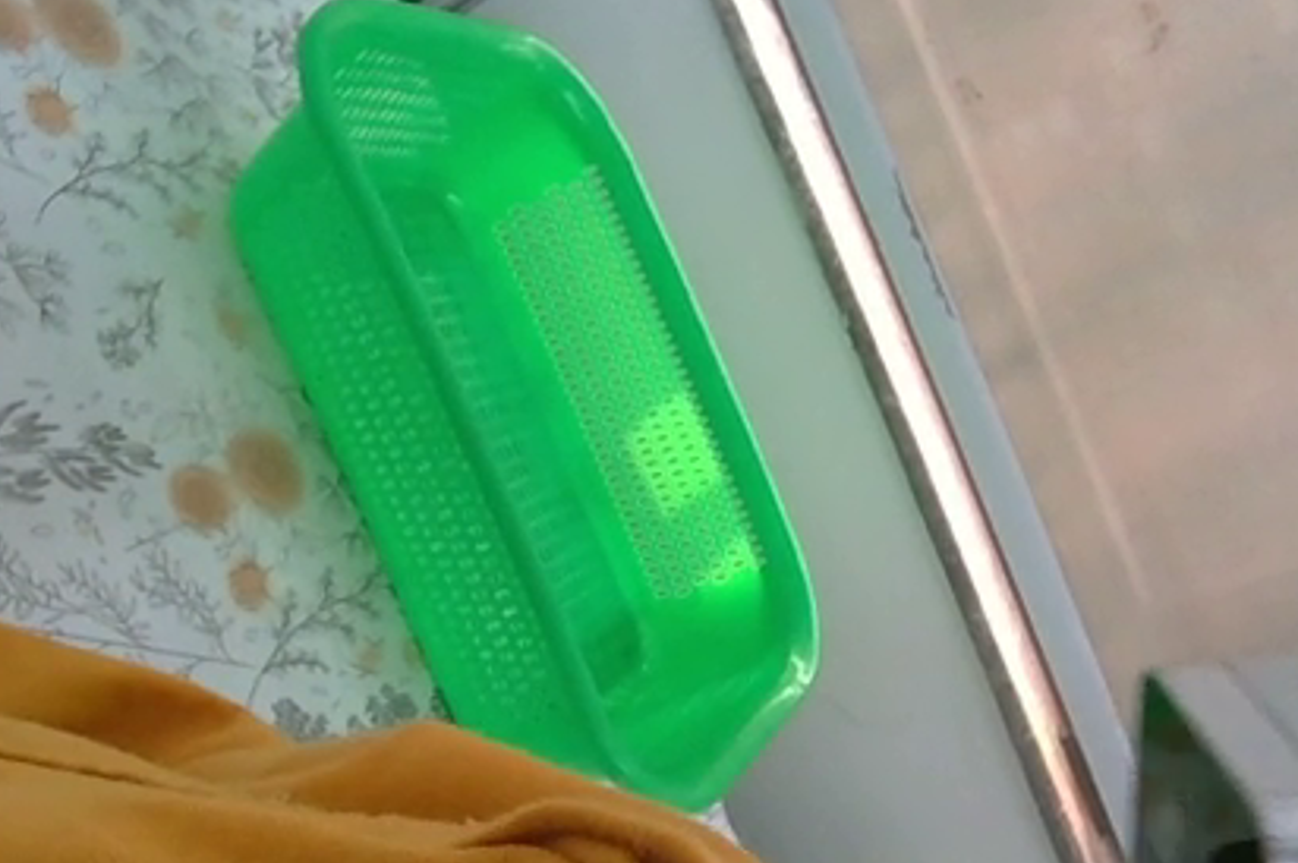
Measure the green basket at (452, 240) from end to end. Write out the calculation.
Actual size ≈ 36.9 cm
Opposite edges: (340, 0), (709, 801)
Size in the image = sqrt((709 - 340)^2 + (801 - 0)^2) = 882 px
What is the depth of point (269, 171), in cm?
51.9
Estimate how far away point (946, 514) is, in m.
0.784
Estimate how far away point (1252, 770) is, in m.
0.147
